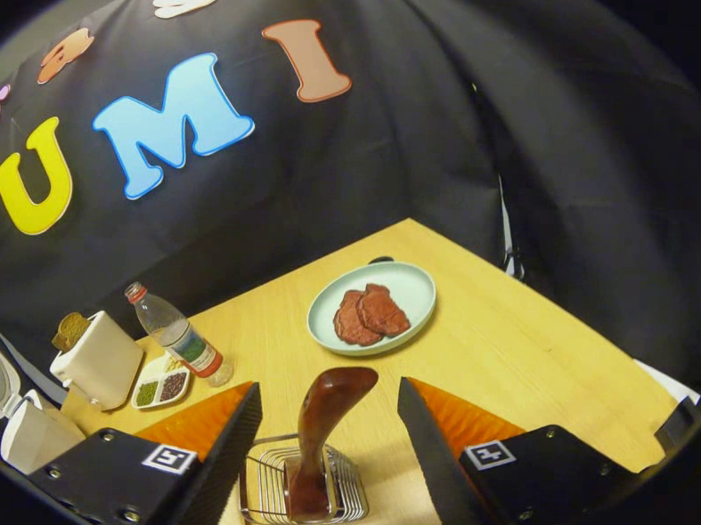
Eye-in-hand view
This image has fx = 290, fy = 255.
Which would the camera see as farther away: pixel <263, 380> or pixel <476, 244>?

Pixel <476, 244>

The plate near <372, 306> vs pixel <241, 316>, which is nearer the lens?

The plate near <372, 306>

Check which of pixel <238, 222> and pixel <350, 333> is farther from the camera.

Pixel <238, 222>

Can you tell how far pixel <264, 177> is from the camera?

0.642 m

